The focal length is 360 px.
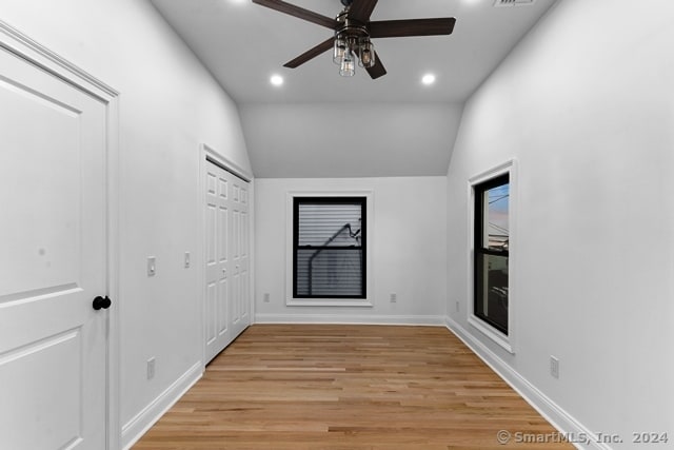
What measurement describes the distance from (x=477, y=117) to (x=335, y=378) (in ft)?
9.70

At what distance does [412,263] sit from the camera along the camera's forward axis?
16.5 feet

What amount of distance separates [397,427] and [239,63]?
3.15 meters

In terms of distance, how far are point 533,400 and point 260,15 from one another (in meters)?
3.34

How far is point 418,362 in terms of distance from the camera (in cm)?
354

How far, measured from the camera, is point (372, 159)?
15.9ft

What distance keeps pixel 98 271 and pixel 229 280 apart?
2.12m

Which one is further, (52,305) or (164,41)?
(164,41)

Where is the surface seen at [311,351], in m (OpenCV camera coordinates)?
(-0.27, 1.34, 3.86)

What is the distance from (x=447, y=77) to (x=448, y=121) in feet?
2.99

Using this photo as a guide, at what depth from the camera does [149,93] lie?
7.72 feet

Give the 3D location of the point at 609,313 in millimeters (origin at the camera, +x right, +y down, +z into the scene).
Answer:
(1419, 461, 1897)

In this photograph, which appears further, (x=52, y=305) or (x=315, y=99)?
(x=315, y=99)

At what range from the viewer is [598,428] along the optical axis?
1955mm

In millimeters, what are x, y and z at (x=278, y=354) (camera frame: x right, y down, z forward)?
(-603, 1336, 3756)

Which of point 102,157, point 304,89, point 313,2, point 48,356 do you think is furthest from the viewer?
point 304,89

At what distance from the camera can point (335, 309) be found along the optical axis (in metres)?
5.08

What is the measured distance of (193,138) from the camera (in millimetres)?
3014

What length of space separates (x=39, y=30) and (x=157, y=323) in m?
1.74

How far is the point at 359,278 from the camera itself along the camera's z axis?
522cm

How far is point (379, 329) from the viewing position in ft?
15.6

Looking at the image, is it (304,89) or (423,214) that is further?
(423,214)

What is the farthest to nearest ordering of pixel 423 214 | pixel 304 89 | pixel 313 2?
pixel 423 214 > pixel 304 89 > pixel 313 2
